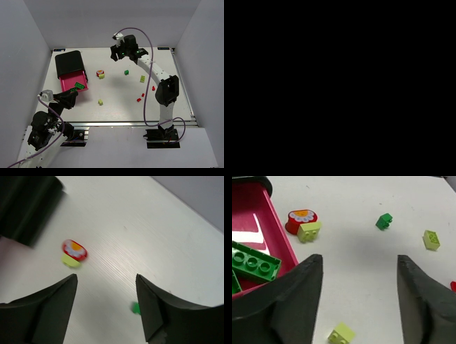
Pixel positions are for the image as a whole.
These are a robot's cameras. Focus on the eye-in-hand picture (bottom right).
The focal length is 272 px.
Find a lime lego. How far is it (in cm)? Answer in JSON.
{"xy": [340, 335], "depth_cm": 41.6}
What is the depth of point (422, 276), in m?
0.11
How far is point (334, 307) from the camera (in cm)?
48.0
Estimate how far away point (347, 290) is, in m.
0.52
